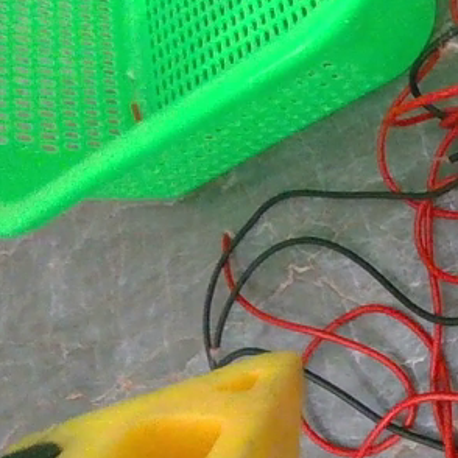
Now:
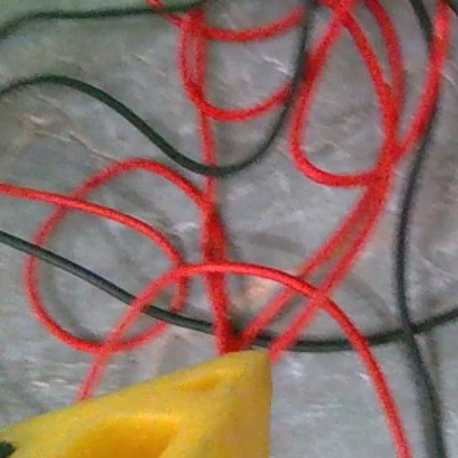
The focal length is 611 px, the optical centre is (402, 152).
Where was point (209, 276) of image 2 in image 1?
[437, 403]
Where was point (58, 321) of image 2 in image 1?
[311, 427]
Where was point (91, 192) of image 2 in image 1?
[339, 327]
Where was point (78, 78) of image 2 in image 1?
[331, 240]
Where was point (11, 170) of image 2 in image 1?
[278, 306]
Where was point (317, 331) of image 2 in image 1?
out of view
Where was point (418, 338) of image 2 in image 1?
out of view
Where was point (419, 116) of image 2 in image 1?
out of view
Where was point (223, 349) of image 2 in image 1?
out of view
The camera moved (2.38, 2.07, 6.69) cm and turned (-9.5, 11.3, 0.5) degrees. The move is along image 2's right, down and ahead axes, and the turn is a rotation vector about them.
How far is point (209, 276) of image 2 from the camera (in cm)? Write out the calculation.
In image 1: (437, 403)
Lens distortion: small
Without the rotation = (437, 403) rotated by (9.5, -11.3, -0.5) degrees = (319, 293)
Disparity in x = 319 - 209 = 110 px
Pixels from centre = 319 - 402 = -83 px
Depth = (focal length * move right - pixels from centre * move ahead) / disparity = (611 * 2.38 - (-83) * 6.69) / 110 = (1454.18 - (-555.27)) / 110 = 2009.45 / 110 = 18.3 cm
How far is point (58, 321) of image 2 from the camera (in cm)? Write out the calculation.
In image 1: (311, 427)
Lens distortion: small
Without the rotation = (311, 427) rotated by (9.5, -11.3, -0.5) degrees = (194, 324)
Disparity in x = 194 - 58 = 136 px
Pixels from centre = 194 - 402 = -208 px
Depth = (focal length * move right - pixels from centre * move ahead) / disparity = (611 * 2.38 - (-208) * 6.69) / 136 = (1454.18 - (-1391.52)) / 136 = 2845.7 / 136 = 20.9 cm
